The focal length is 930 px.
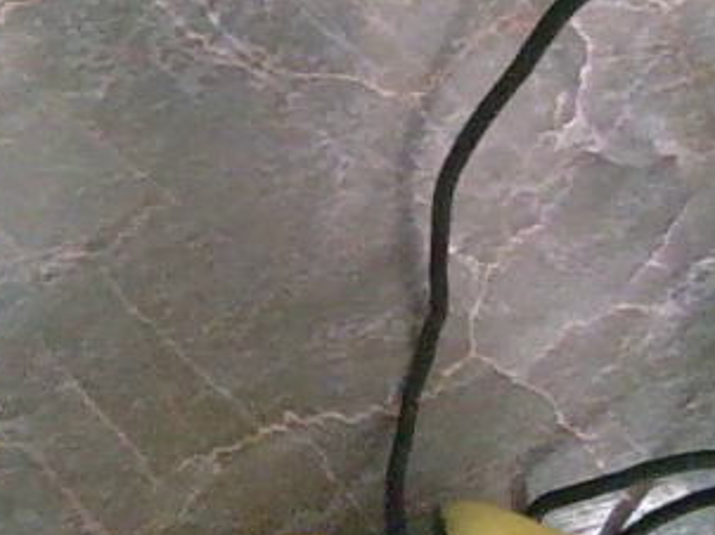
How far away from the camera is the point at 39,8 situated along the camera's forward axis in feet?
0.262

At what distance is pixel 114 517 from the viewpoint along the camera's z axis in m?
0.092

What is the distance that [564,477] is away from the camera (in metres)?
0.099

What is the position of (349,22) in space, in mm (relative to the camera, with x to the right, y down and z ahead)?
(-1, -23, 85)

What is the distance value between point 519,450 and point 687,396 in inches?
0.76

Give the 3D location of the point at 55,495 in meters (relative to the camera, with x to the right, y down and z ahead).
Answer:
(-0.029, 0.022, 0.091)

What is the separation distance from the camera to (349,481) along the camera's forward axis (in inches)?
3.75

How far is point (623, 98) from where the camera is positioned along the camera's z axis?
91 mm

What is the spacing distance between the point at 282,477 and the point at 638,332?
0.039 m

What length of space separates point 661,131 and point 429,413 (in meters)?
0.037

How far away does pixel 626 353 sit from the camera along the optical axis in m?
0.097

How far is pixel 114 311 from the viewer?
0.087 metres

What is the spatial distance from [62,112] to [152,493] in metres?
0.038

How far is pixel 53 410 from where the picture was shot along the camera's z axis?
8.9 cm

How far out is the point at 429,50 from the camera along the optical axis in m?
0.086

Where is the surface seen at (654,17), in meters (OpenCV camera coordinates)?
(0.029, -0.024, 0.089)
